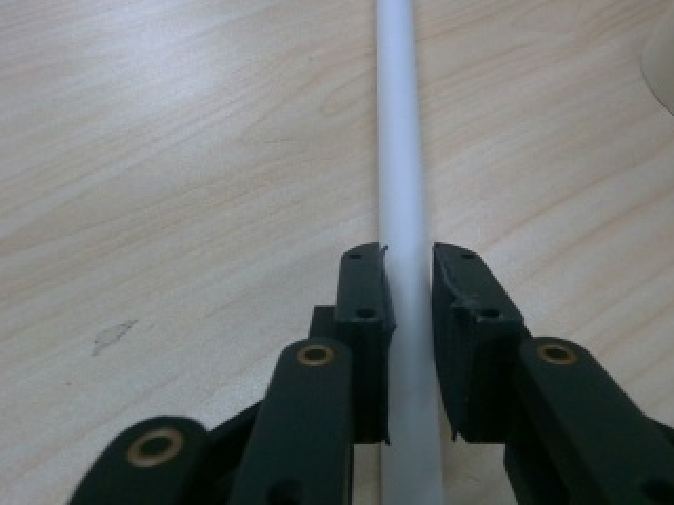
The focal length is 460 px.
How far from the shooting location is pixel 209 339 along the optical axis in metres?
0.113

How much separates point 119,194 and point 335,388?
0.318 ft

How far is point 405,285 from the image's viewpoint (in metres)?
0.094

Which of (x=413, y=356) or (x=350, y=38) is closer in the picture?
(x=413, y=356)

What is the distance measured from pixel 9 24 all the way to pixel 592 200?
19.5 cm

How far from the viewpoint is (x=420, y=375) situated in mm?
87

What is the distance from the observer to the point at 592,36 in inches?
5.88

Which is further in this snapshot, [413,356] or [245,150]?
[245,150]

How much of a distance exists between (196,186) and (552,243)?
9.9 cm

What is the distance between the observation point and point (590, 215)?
4.77 inches

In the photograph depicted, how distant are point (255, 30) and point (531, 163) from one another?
0.330 ft

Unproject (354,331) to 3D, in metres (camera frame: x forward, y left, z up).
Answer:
(0.074, -0.003, -0.013)

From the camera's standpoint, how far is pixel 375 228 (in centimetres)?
11.2

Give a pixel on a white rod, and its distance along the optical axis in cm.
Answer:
(399, 158), 11.8 cm

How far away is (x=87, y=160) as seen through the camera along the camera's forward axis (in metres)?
0.136

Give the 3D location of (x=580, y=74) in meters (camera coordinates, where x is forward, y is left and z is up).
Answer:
(0.142, -0.079, 0.058)

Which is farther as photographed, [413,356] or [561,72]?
[561,72]

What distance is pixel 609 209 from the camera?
122 millimetres
